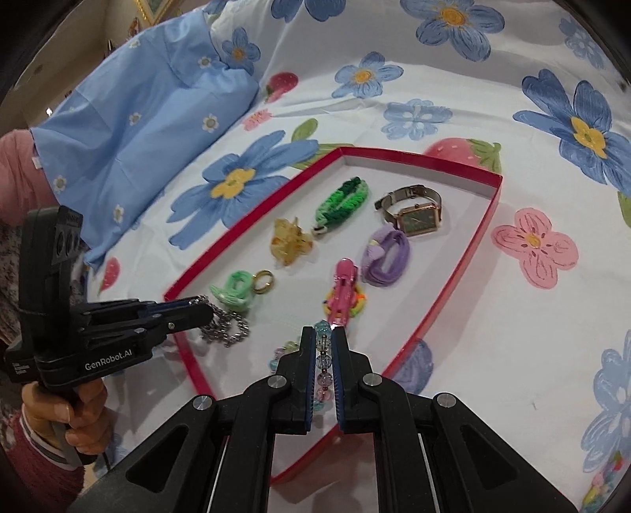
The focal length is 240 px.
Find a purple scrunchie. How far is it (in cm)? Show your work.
Pixel: (386, 236)
Edge pixels: (366, 247), (406, 266)
Span in pixels = √((406 - 366)² + (266 - 247)²) = 44 px
True span ≈ 3.3 cm
Depth = focal length · true span / span in pixels = 240 · 3.3 / 44 = 18.0 cm
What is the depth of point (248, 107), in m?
0.548
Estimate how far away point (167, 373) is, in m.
0.156
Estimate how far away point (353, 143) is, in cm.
32.1
